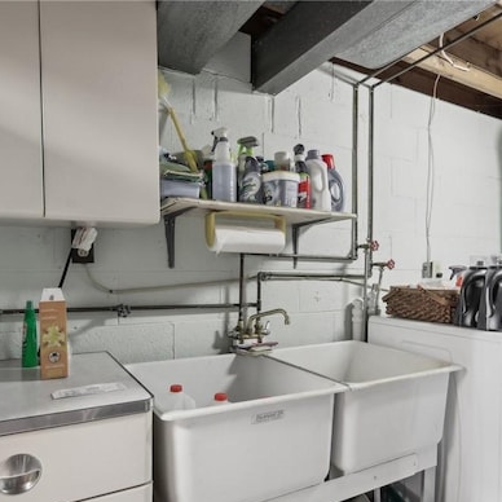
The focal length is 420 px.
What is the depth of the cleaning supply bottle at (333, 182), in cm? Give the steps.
Endpoints: (329, 153), (340, 212)
Physical span ≈ 25.9 cm
Span in the image = √((340 − 329)² + (212 − 153)²) = 60 px
Depth = focal length × physical span ÷ span in the image = 420 × 25.9 ÷ 60 = 181.3 cm
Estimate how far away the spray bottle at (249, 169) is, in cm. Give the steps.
Endpoints: (248, 136), (250, 203)
Physical span ≈ 24.5 cm
Span in the image = √((250 − 248)² + (203 − 136)²) = 67 px
Depth = focal length × physical span ÷ span in the image = 420 × 24.5 ÷ 67 = 153.6 cm
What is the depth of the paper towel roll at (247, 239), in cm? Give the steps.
Endpoints: (212, 238), (286, 242)
Physical span ≈ 28.0 cm
Span in the image = √((286 − 212)² + (242 − 238)²) = 74 px
Depth = focal length × physical span ÷ span in the image = 420 × 28.0 ÷ 74 = 158.9 cm
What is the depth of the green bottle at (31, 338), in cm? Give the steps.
Endpoints: (30, 300), (30, 368)
Physical span ≈ 21.2 cm
Span in the image = 368 − 300 = 68 px
Depth = focal length × physical span ÷ span in the image = 420 × 21.2 ÷ 68 = 130.9 cm
